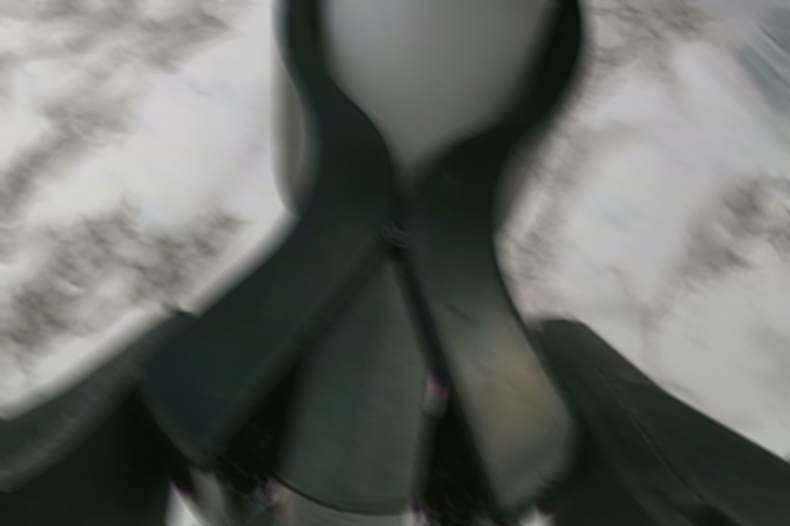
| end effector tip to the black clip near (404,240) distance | 4 cm |
